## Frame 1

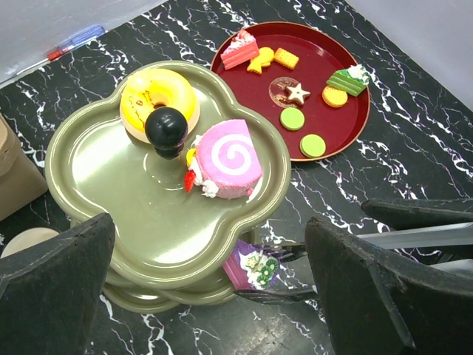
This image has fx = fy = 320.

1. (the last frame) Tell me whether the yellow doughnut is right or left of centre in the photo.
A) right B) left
B)
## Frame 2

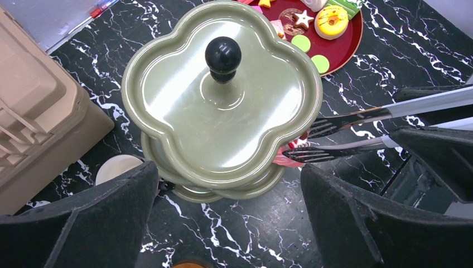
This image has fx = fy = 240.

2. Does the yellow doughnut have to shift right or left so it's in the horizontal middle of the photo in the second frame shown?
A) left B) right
A)
